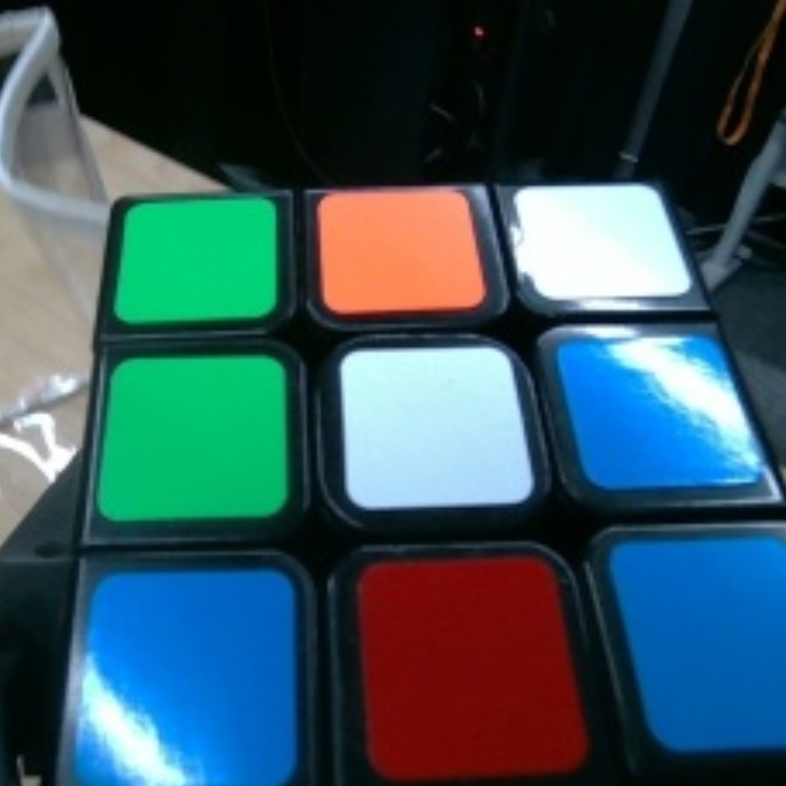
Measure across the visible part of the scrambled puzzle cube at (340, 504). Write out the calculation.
Actual size ≈ 6.6 cm
Edges: (78, 513), (785, 491)
Apparent size = √((785 - 78)² + (513 - 491)²) = 707 px
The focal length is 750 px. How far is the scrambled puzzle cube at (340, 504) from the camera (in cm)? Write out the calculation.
Depth = focal length × actual size / apparent size = 750 × 6.6 / 707 = 7.0 cm
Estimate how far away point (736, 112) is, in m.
1.372
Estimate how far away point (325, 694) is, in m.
0.061
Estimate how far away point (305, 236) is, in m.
0.087
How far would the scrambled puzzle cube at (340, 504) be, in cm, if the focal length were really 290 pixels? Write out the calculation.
Depth = focal length × actual size / apparent size = 290 × 6.6 / 707 = 2.7 cm
